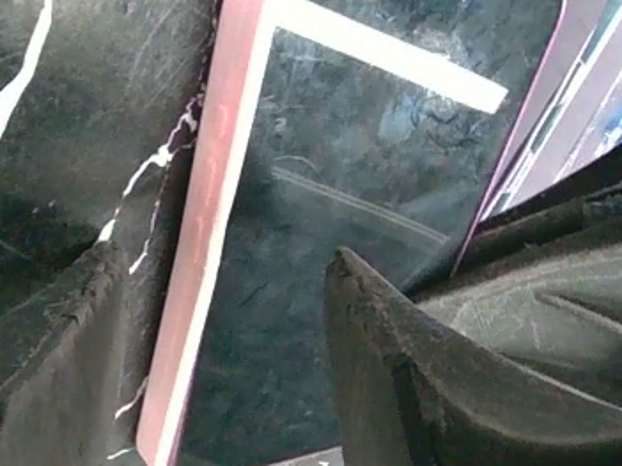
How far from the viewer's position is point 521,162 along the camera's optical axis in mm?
343

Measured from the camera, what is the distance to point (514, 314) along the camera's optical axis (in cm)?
20.5

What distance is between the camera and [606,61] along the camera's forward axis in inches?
13.52

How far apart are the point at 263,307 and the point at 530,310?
0.246 feet

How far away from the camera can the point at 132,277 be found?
0.158 m

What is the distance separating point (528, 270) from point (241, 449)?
0.282ft

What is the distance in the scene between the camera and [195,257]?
15.4 cm

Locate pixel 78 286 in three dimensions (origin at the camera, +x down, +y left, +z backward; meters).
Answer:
(0.008, 0.035, -0.112)

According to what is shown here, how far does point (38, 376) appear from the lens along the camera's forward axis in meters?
0.080

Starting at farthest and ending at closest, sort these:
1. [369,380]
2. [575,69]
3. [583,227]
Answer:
[575,69] > [583,227] > [369,380]

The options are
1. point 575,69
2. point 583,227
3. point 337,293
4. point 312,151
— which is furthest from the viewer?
point 575,69

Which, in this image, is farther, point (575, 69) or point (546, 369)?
point (575, 69)

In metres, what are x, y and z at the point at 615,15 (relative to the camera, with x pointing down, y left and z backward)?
(-0.087, -0.121, -0.311)

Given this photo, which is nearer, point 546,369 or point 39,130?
point 39,130

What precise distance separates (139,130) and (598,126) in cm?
38.5

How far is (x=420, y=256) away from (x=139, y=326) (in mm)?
69

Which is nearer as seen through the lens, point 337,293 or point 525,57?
point 337,293

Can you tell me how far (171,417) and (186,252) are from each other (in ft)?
0.149

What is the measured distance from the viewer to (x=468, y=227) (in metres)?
0.196

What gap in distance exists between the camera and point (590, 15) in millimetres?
267

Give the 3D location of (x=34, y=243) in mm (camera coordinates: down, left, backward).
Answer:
(2, 47, -127)

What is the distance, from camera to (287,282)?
0.171 metres

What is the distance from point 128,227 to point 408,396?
82 mm
